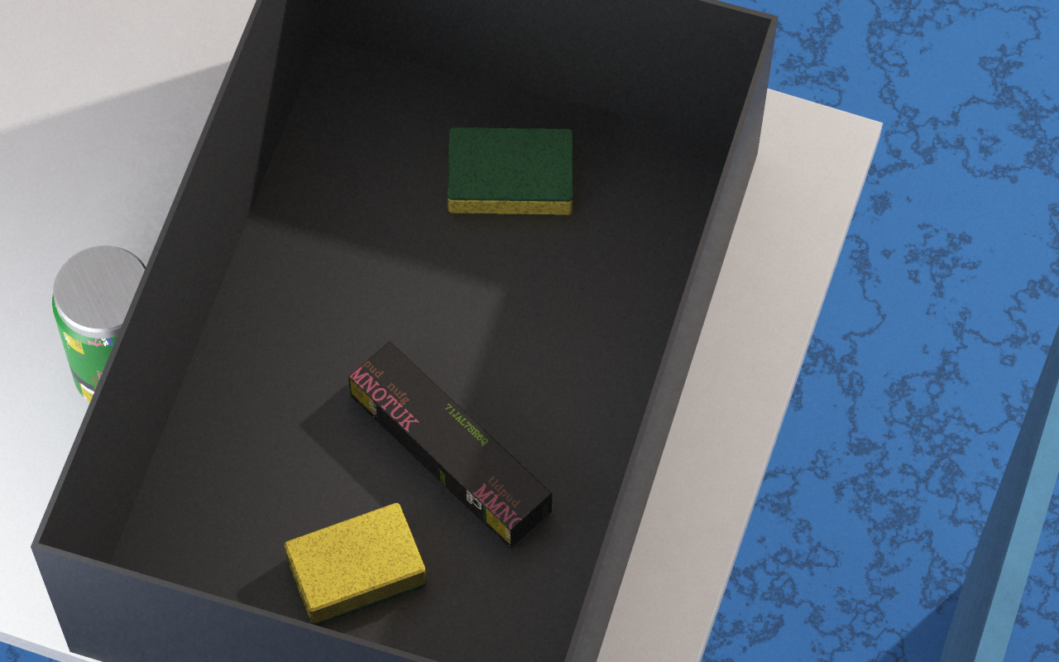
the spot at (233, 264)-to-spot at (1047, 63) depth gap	120 cm
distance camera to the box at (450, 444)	242 cm
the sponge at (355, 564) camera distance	237 cm
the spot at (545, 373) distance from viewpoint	249 cm
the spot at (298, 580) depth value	237 cm
